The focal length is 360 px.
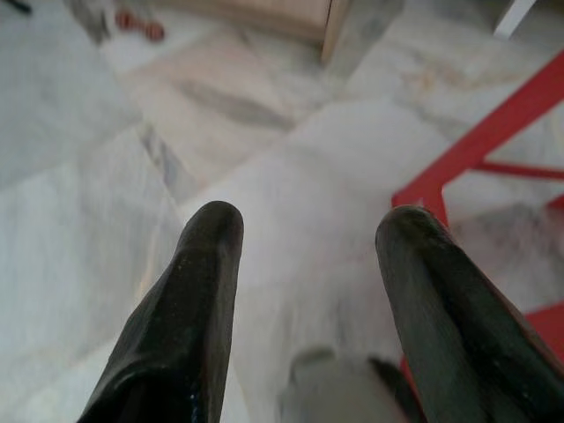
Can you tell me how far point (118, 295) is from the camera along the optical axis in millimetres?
540

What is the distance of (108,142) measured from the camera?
0.66m

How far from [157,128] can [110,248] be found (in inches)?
9.79

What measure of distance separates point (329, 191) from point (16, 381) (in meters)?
0.55

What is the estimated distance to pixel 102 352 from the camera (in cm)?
50.6

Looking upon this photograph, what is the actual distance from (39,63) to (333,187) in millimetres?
693

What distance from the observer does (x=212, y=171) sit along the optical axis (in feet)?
2.10

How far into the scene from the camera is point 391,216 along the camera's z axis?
98 mm

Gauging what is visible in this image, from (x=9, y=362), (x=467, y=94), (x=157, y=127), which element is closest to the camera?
(x=9, y=362)

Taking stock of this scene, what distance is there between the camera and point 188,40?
790 mm

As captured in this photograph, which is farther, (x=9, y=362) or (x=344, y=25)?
(x=344, y=25)

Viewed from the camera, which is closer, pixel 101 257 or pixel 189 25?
pixel 101 257

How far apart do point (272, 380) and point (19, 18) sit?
0.95 m

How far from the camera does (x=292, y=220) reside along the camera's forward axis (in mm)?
609

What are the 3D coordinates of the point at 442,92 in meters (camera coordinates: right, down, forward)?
(0.341, -0.262, 0.774)

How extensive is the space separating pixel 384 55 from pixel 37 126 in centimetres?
74.9

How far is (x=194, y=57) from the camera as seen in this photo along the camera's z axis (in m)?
0.77

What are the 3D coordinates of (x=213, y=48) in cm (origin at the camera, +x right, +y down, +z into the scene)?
(-16.4, -36.7, 78.6)

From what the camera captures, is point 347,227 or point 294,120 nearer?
point 347,227

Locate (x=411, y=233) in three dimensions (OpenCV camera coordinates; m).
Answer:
(0.030, 0.005, 0.085)

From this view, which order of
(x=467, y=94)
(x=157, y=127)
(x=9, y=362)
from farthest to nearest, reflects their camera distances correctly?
(x=467, y=94), (x=157, y=127), (x=9, y=362)

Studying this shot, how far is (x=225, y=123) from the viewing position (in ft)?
2.27
